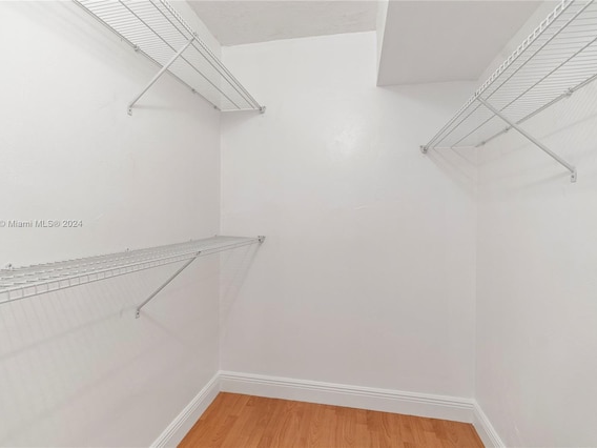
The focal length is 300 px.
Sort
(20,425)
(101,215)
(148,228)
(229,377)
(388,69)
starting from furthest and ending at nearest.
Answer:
(229,377), (388,69), (148,228), (101,215), (20,425)

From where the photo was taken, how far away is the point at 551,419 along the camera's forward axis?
1041 millimetres

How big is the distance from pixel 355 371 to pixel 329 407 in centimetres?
26

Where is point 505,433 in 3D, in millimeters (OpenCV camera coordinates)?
(903, 921, 1354)

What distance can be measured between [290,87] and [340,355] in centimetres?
167

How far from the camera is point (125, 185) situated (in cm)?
109

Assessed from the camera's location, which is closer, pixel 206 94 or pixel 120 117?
pixel 120 117

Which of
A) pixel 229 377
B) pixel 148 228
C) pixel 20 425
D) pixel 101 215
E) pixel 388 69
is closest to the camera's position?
pixel 20 425

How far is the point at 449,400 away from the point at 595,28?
175 cm

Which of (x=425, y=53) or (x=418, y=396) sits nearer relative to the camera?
(x=425, y=53)

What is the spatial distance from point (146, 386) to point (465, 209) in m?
1.82

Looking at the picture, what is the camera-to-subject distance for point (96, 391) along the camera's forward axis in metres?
0.97

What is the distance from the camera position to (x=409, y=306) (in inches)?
68.9

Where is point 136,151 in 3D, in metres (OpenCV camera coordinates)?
(-0.65, -0.29, 1.14)

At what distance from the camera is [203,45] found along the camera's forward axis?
1.05 meters

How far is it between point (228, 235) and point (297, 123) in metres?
0.83

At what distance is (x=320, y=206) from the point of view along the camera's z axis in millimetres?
1818

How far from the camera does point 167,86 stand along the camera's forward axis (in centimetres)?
132

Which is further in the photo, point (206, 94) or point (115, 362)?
point (206, 94)

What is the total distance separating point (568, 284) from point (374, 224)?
3.00 ft

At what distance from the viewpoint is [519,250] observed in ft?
4.15

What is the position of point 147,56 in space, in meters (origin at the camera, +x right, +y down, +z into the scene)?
(-0.61, -0.68, 1.17)

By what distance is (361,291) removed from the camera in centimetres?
179
